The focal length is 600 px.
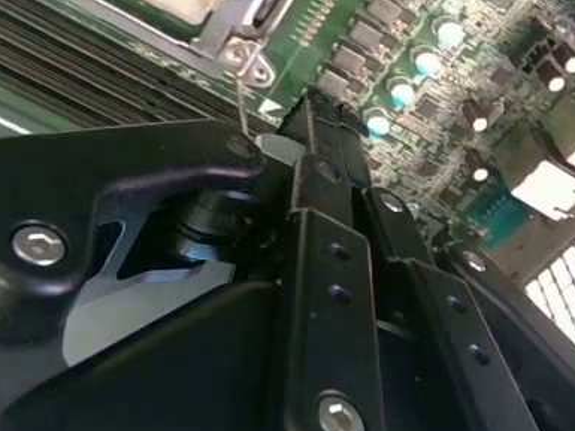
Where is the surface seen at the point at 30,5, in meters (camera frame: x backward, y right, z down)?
(-0.194, -0.088, -0.072)

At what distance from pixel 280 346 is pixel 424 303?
0.03 meters

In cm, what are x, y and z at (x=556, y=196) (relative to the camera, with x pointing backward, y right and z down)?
(-20.2, 9.1, -0.7)

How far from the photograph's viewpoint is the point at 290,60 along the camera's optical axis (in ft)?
0.68

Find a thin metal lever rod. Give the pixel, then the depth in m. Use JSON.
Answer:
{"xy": [239, 93], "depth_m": 0.214}

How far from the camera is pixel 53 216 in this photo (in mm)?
74

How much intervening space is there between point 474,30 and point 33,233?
0.557ft

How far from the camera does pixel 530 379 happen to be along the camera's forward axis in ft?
0.33

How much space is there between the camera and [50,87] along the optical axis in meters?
0.21

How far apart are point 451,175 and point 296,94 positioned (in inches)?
2.75

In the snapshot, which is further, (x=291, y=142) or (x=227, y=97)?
(x=227, y=97)

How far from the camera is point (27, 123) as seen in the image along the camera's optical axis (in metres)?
0.22

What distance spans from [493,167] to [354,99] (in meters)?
0.06

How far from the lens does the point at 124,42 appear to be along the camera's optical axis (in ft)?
0.67

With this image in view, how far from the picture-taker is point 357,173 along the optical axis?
0.13 m

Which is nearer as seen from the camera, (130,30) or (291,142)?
(291,142)

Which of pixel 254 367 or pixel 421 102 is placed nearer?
pixel 254 367

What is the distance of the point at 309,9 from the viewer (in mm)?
194
